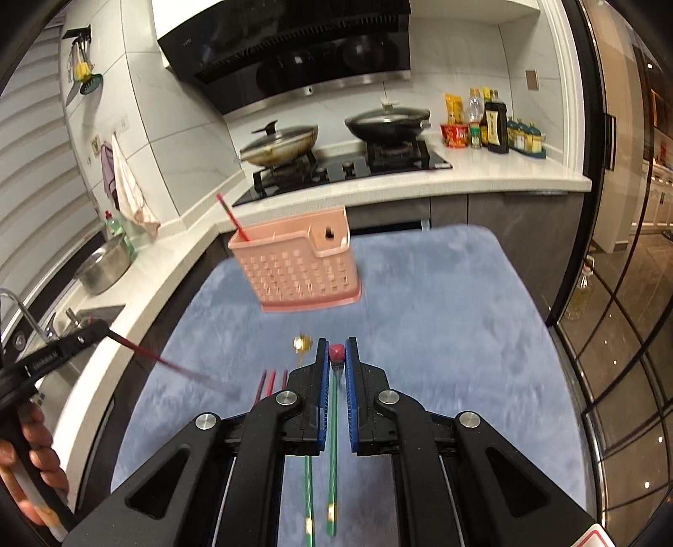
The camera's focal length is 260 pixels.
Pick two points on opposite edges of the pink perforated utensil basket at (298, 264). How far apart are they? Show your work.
Physical size ≈ 16.0 cm
Edges: (285, 218), (303, 310)
Apparent size = √((303 − 285)² + (310 − 218)²) = 94 px
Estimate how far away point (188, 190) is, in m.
0.83
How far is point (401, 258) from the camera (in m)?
0.50
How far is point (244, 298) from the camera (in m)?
0.52
